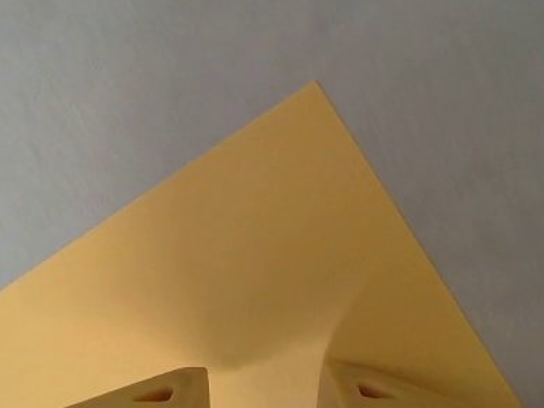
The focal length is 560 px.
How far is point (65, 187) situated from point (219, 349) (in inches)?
1.60

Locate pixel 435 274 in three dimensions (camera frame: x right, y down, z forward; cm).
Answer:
(2.3, 1.0, 7.9)

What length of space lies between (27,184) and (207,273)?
4.0cm

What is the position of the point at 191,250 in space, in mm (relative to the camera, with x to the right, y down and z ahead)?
(-14, 8, 94)

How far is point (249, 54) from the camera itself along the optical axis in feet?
0.252

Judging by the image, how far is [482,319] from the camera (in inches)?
3.10

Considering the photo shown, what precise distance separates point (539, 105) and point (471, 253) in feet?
0.071

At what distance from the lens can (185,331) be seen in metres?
0.102

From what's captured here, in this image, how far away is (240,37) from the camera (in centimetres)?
7.6

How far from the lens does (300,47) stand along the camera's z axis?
0.074 m

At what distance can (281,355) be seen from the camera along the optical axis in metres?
0.095

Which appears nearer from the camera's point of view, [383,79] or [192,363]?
[383,79]

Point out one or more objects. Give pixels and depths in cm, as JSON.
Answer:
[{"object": "sheet", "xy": [198, 236], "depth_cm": 9.3}]

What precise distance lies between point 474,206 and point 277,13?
0.036 metres

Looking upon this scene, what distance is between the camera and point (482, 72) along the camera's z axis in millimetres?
66

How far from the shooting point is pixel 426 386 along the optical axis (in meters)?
0.086

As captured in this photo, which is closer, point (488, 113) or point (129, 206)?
point (488, 113)

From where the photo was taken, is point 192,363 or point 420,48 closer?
point 420,48
